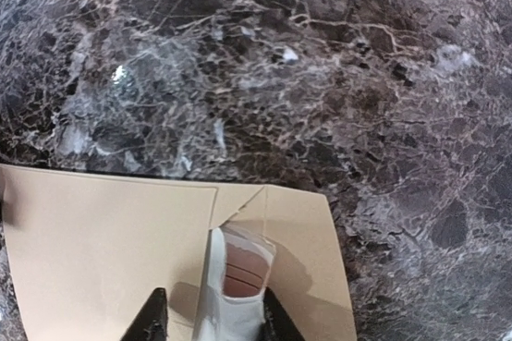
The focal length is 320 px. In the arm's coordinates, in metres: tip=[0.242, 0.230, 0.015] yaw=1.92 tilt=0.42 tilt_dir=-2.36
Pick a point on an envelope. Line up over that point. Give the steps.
Envelope: at (94, 241)
Spot straight below the gripper: (211, 300)
Error right in the picture ≈ -0.044 m
Error up in the picture ≈ 0.015 m
Picture right, in the arm's axes = (cos(yaw), sin(yaw)) = (cos(1.92), sin(1.92)) = (-0.342, 0.940)
Picture up, in the arm's axes = (-sin(yaw), cos(yaw)) = (-0.940, -0.342)
Move = error right × picture right + error up × picture up = -0.044 × (-0.342, 0.940) + 0.015 × (-0.940, -0.342) = (0.001, -0.046) m
Target = tip + move = (0.242, 0.230) + (0.001, -0.046) = (0.243, 0.184) m
Distance to move = √(0.001² + (-0.046)²) = 0.046 m
Lined up to begin with (within 0.02 m)? 0.046 ≥ 0.02, so no
